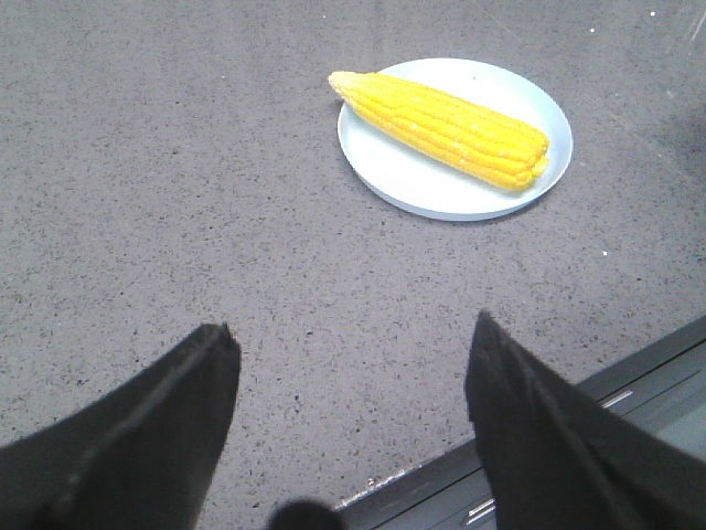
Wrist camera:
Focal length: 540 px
> What's the minimum gripper opening that fits around the corn at (496, 148)?
46 mm
> Please tell me how long the corn at (496, 148) is.
180 mm
> Depth estimate for the corn at (496, 148), please.
380 mm
